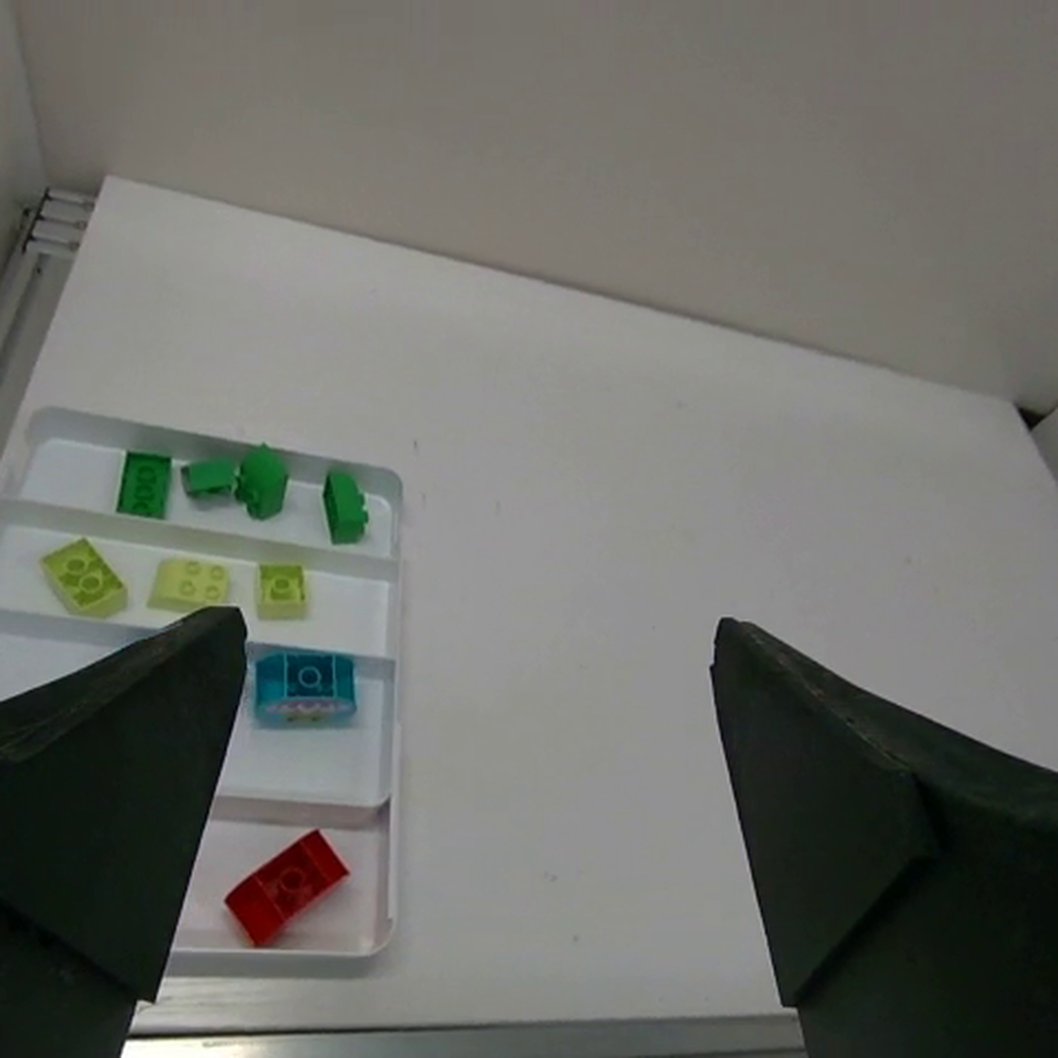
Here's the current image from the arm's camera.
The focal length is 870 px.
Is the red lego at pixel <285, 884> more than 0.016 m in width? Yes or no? yes
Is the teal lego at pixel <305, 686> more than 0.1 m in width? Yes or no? no
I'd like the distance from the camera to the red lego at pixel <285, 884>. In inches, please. Around 18.8 in.
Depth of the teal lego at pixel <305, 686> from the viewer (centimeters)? Looks like 53.1 cm.
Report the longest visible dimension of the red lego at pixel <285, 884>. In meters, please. Best guess, 0.063 m.
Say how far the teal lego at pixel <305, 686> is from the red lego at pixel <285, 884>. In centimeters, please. That's roughly 11.4 cm.
